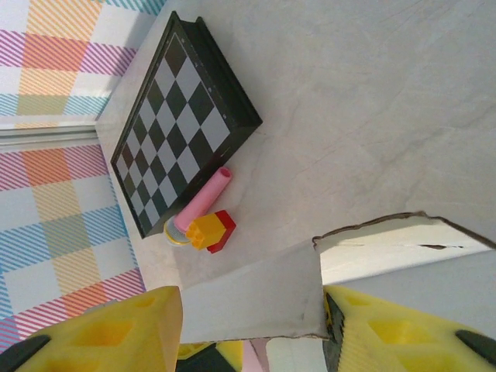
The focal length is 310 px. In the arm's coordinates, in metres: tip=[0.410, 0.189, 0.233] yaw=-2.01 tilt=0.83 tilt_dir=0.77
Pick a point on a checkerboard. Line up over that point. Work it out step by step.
Checkerboard: at (194, 115)
Where the gripper would land: (274, 287)
Offset right in the image ≈ -0.275 m
Offset up in the image ≈ 0.066 m
Image right, in the arm's axes = (cos(yaw), sin(yaw)) = (cos(-2.01), sin(-2.01)) = (-0.425, -0.905)
Image up, in the arm's axes = (-sin(yaw), cos(yaw)) = (0.905, -0.425)
Move = offset right × image right + offset up × image up = -0.275 × (-0.425, -0.905) + 0.066 × (0.905, -0.425) = (0.177, 0.221) m
Target = tip + move = (0.410, 0.189) + (0.177, 0.221) = (0.587, 0.410) m
Length of the move = √(0.177² + 0.221²) = 0.283 m
Already lined up (within 0.02 m)? 0.283 ≥ 0.02, so no
